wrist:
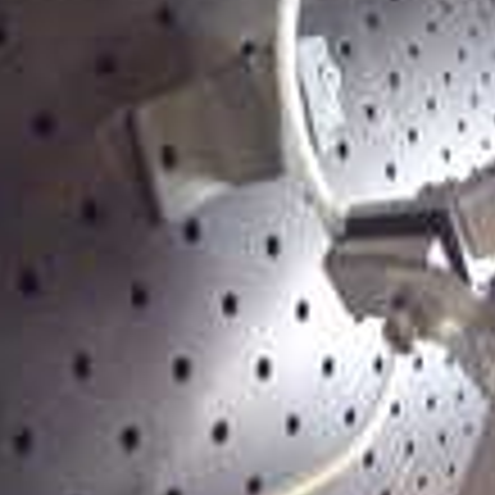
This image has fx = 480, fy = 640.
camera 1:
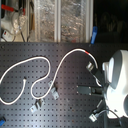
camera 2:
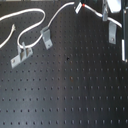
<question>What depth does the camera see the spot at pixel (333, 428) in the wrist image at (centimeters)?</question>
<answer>19.8</answer>
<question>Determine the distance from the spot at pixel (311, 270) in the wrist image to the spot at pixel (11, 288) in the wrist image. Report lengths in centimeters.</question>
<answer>11.2</answer>
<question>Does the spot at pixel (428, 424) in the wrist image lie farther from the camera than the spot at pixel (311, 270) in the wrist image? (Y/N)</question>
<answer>Y</answer>
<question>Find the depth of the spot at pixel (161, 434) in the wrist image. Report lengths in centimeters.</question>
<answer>14.9</answer>
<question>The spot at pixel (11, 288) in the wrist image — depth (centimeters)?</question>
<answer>12.1</answer>
